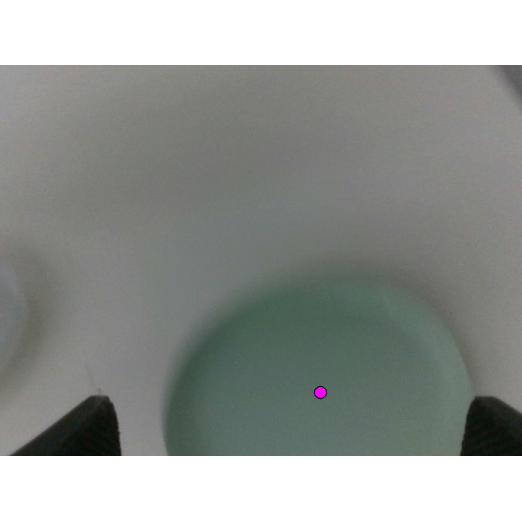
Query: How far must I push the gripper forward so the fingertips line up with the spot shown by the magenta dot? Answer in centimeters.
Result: Approx. 21.6 centimeters
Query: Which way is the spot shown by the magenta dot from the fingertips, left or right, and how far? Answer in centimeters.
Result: 3.4 centimeters to the right
